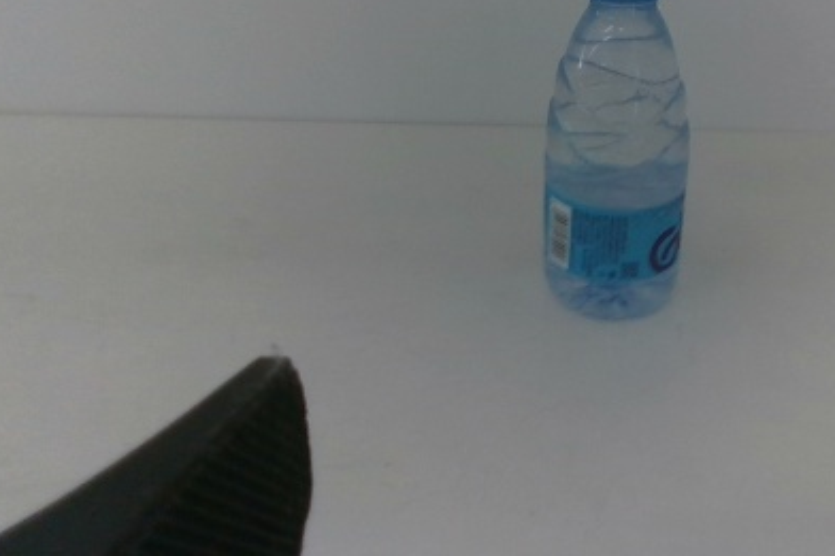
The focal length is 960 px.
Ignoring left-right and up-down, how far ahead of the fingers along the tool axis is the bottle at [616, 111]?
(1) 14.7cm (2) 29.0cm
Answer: 2
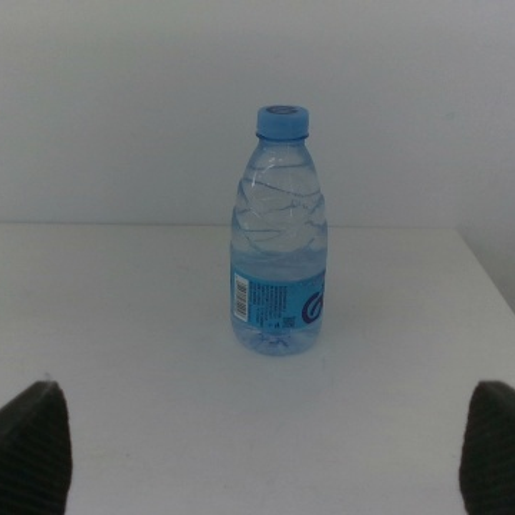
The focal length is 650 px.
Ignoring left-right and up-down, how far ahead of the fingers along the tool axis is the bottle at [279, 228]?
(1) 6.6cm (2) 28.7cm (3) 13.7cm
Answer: 2
